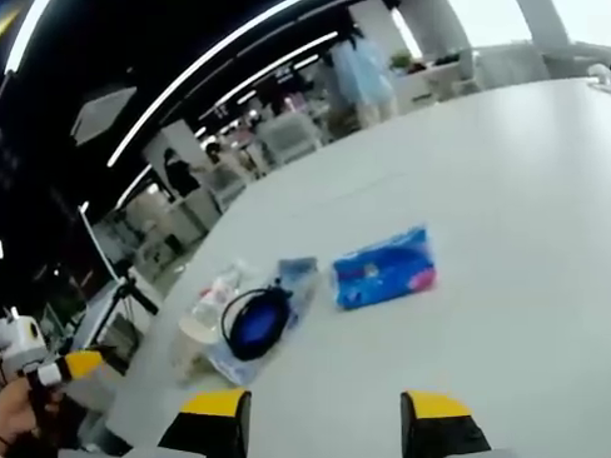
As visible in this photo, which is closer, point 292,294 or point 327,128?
point 292,294

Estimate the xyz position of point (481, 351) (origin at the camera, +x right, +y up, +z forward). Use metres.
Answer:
(0.155, -0.103, 0.177)

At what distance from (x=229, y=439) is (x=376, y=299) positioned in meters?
0.260

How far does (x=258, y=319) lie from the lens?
36.1 centimetres

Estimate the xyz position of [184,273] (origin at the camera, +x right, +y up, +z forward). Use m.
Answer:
(-0.396, -0.134, 0.793)

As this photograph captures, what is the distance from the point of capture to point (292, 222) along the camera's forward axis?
2.065 feet

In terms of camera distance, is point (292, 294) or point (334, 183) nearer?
point (292, 294)

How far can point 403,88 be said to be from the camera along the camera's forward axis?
116.19 inches

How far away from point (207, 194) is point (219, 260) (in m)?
2.955

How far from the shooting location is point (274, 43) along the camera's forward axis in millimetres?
4528

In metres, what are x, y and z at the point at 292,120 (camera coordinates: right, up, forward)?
(-0.145, 1.139, 2.609)

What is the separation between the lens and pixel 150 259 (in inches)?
161.23

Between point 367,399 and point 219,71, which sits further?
point 219,71

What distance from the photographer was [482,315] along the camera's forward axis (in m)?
0.203

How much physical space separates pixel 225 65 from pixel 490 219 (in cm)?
583.7

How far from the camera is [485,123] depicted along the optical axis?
21.93 inches

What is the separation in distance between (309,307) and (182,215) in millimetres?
4028

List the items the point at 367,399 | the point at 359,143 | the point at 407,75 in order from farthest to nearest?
the point at 407,75
the point at 359,143
the point at 367,399

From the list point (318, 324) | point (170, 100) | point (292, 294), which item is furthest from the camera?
point (170, 100)

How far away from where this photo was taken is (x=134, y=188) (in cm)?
471.4

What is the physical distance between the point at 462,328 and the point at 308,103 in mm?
3428

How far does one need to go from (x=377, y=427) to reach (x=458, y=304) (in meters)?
0.147

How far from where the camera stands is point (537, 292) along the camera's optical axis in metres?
0.181
